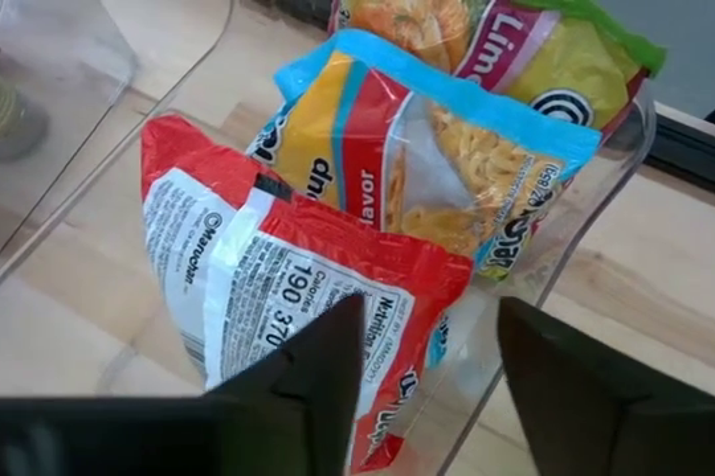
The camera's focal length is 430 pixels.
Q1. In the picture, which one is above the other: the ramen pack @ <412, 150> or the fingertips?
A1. the ramen pack @ <412, 150>

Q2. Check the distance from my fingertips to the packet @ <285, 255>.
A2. 4.7 centimeters

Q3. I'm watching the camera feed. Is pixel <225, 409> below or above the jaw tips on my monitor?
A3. below

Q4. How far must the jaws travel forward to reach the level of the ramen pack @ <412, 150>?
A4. 4.5 centimeters

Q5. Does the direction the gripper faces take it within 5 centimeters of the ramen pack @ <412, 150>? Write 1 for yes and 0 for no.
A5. 1

